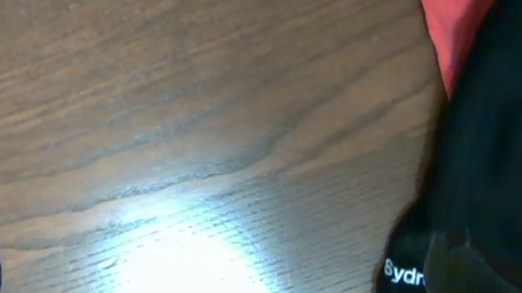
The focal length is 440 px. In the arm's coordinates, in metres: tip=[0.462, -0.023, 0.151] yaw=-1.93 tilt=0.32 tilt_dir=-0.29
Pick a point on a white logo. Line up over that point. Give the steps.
White logo: pixel (410, 274)
Where the gripper would land: (217, 141)
Gap right in the picture ~ 0.112 m
Gap up in the picture ~ -0.076 m
Picture right, in the arm's axes = (cos(yaw), sin(yaw)) = (cos(-1.93), sin(-1.93)) = (-0.352, -0.936)
Picture up, in the arm's axes = (-sin(yaw), cos(yaw)) = (0.936, -0.352)
Move = gap right * picture right + gap up * picture up = 0.112 * (-0.352, -0.936) + (-0.076) * (0.936, -0.352) = (-0.111, -0.078) m
Goal = tip + move = (0.462, -0.023) + (-0.111, -0.078) = (0.351, -0.101) m
Length of the move = sqrt((-0.111)**2 + (-0.078)**2) = 0.136 m
Lined up before moving (within 0.02 m)? 0.136 >= 0.02, so no
